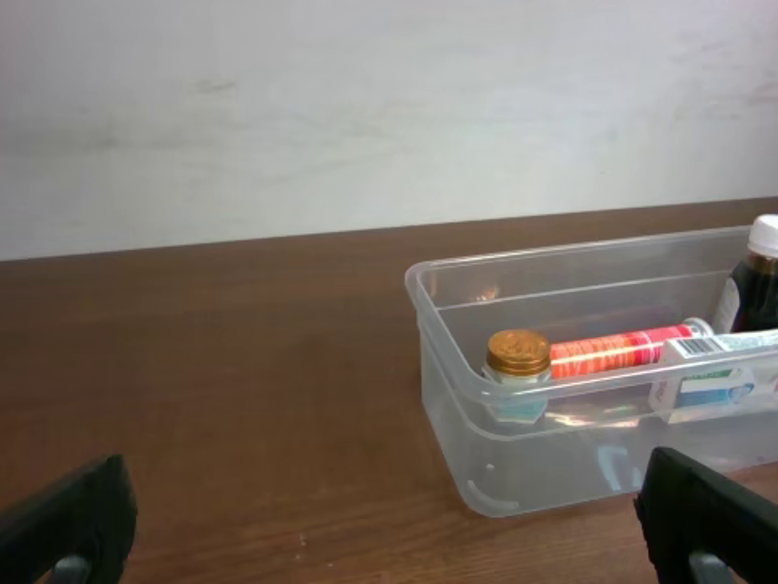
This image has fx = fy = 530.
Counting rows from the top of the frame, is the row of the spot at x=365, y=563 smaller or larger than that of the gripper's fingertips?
larger
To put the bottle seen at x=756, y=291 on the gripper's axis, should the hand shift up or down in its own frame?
down
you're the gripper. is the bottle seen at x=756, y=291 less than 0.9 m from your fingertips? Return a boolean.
true
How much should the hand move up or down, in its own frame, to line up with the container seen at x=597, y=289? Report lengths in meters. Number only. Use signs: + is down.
0.09
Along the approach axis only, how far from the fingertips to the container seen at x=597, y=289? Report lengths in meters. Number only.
0.26
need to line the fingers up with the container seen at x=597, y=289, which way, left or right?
right
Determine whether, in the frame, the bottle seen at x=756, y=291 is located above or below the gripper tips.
above
